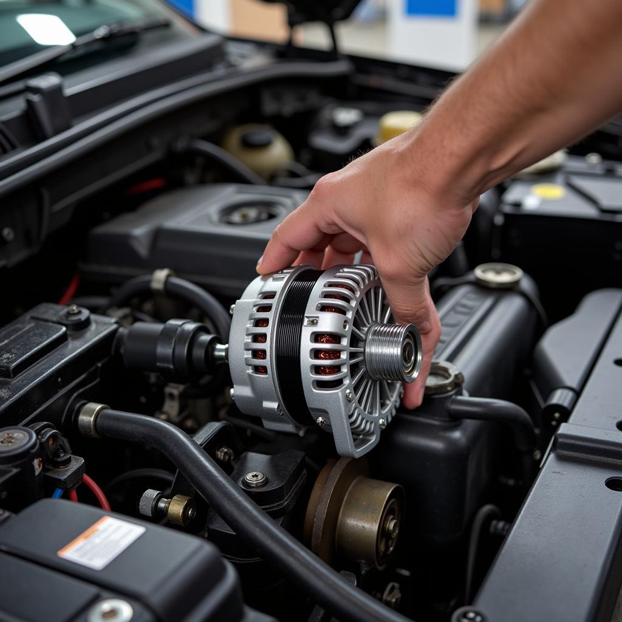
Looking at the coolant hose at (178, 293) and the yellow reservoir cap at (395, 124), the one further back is the yellow reservoir cap.
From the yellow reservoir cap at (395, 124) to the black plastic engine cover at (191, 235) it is 369 mm.
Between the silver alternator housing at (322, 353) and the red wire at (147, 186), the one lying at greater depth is the red wire.
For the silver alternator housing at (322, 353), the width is 138 mm.
